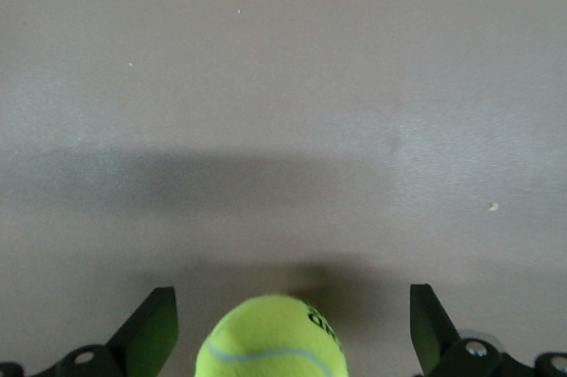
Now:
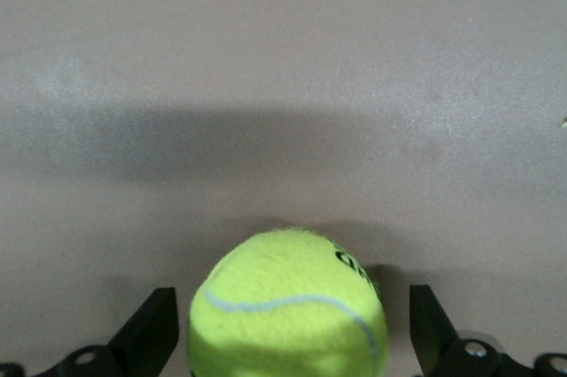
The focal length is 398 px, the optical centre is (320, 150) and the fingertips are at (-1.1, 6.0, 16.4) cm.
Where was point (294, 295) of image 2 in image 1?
[276, 348]
